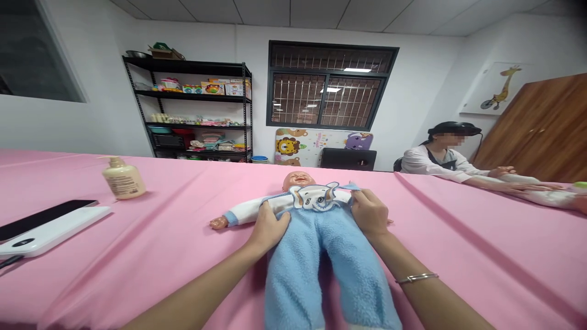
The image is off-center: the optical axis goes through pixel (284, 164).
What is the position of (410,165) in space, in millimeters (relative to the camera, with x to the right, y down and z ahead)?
(980, 9, 1133)

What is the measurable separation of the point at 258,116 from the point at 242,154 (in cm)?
81.9

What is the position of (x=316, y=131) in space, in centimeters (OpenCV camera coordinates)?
(53.4, -71.1, 237.9)

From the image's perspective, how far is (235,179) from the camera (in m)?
0.633

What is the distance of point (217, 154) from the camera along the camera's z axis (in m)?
2.418

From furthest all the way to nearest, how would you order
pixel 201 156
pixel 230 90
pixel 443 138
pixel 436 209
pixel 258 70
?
pixel 201 156
pixel 258 70
pixel 230 90
pixel 443 138
pixel 436 209

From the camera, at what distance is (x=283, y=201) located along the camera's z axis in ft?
1.251

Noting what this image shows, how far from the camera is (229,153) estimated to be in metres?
2.362

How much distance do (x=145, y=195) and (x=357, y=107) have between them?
9.773ft

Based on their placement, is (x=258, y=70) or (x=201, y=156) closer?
(x=258, y=70)

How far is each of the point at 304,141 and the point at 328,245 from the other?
2.241 metres

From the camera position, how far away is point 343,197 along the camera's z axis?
41.4 cm

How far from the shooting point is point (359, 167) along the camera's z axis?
2.686 meters

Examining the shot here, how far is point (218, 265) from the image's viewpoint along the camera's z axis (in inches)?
8.46

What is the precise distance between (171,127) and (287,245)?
9.106ft

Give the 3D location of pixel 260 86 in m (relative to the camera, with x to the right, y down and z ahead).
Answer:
(-0.331, -1.443, 2.037)

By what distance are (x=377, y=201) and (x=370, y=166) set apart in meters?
2.895

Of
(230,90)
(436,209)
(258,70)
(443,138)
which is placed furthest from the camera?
(258,70)

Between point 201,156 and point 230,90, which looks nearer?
point 230,90

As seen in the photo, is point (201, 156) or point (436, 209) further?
point (201, 156)

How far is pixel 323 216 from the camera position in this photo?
11.74 inches

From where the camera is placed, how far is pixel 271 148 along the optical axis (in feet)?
7.745

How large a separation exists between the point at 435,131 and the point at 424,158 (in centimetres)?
29.1
